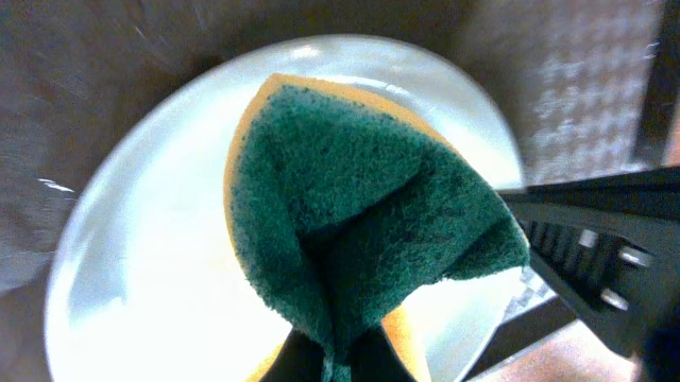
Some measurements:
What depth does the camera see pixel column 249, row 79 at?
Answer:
Roughly 11.7 cm.
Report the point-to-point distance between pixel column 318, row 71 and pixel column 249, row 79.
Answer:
Roughly 2.5 cm.
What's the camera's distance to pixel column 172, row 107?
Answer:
Roughly 11.0 cm.
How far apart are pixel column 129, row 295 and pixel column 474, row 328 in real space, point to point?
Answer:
Roughly 17.2 cm.
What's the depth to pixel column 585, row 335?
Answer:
Roughly 25.9 cm.
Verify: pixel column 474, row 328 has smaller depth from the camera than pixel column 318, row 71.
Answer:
No.
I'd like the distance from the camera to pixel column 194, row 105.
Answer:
Roughly 11.3 cm.
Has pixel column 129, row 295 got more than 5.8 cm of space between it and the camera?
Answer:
Yes.
